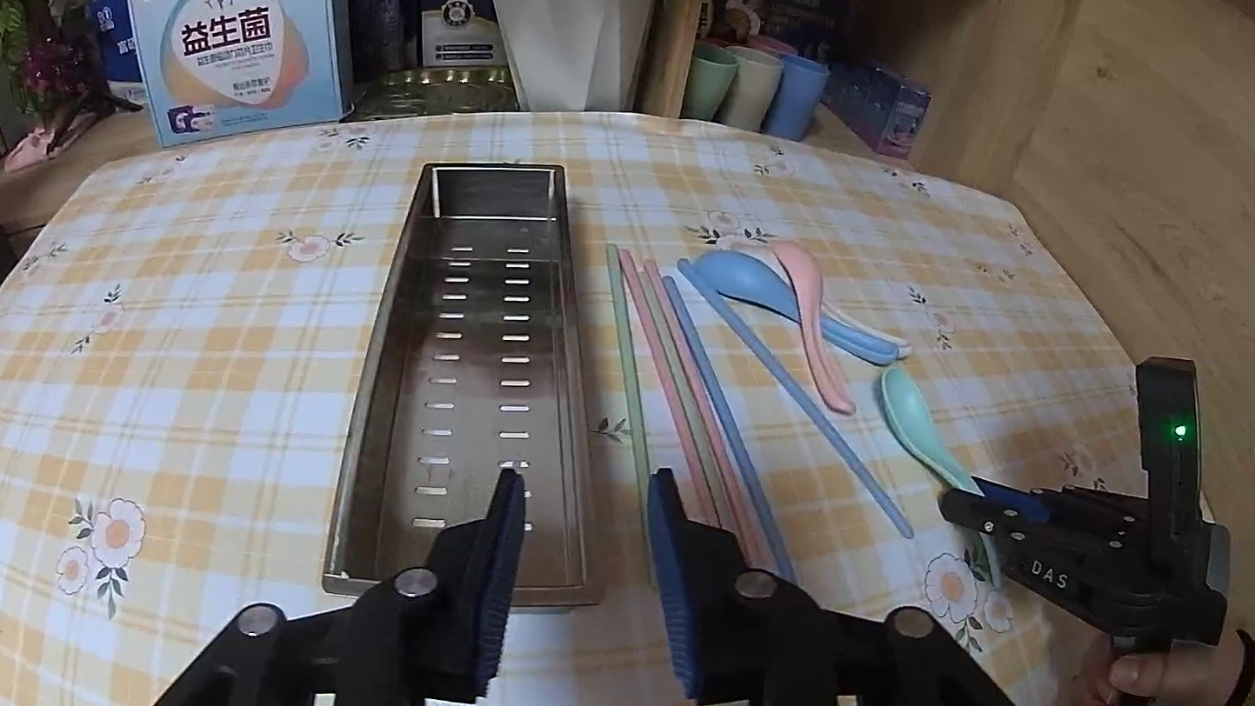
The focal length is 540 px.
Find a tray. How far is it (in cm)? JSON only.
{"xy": [473, 365], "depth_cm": 27.8}
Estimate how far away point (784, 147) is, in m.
0.52
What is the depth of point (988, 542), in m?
0.20
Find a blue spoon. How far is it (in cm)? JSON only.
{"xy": [739, 275], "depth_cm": 33.5}
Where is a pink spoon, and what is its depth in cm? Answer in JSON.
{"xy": [802, 271], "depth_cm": 33.2}
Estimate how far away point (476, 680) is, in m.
0.07
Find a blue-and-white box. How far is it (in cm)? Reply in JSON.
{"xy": [241, 36], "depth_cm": 43.0}
